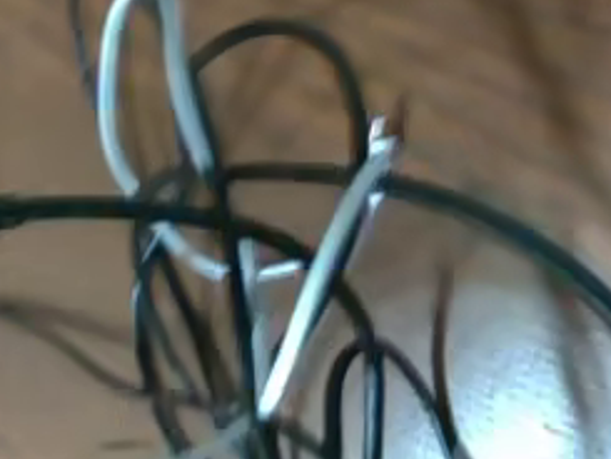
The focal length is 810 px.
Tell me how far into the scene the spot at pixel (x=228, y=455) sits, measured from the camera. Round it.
Somewhere near 31 centimetres.
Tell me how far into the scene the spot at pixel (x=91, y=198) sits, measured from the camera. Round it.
Somewhere near 34 centimetres.
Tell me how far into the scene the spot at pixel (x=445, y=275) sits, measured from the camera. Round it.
Somewhere near 26 centimetres.
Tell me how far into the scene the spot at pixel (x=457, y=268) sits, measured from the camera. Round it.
Somewhere near 26 centimetres.
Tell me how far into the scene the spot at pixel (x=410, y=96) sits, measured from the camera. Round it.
Somewhere near 26 centimetres.
